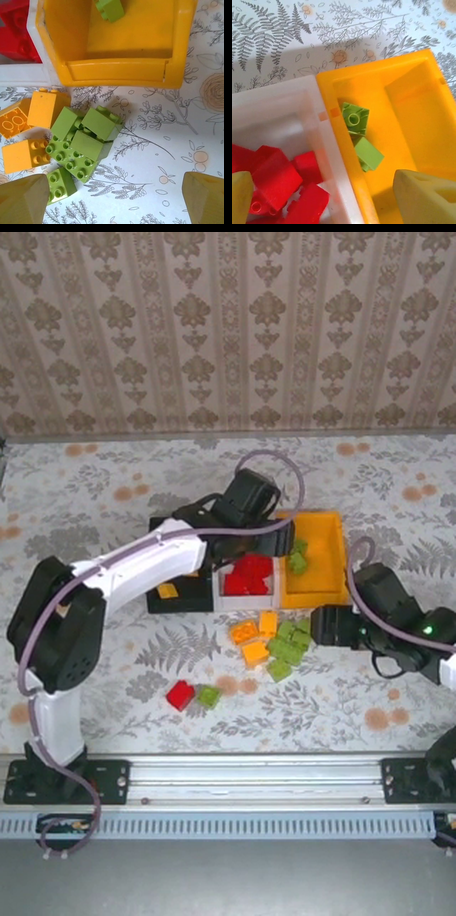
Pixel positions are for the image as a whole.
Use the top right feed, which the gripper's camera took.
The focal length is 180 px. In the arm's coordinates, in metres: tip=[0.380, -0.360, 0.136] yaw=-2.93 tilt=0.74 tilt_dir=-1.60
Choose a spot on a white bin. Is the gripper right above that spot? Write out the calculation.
White bin: pixel (253, 100)
Going straight down, the gripper lands at: (304, 170)
Offset right in the picture ≈ -0.044 m
Offset up in the picture ≈ 0.052 m
Picture right, in the arm's axes = (cos(yaw), sin(yaw)) = (cos(-2.93), sin(-2.93)) = (-0.978, -0.210)
Picture up, in the arm's axes = (-sin(yaw), cos(yaw)) = (0.210, -0.978)
Move = offset right * picture right + offset up * picture up = -0.044 * (-0.978, -0.210) + 0.052 * (0.210, -0.978) = (0.054, -0.042) m
Target = tip + move = (0.380, -0.360) + (0.054, -0.042) = (0.434, -0.402) m
Distance to move = sqrt(0.054^2 + (-0.042)^2) = 0.068 m
Lined up (within 0.02 m)? 0.068 >= 0.02, so no
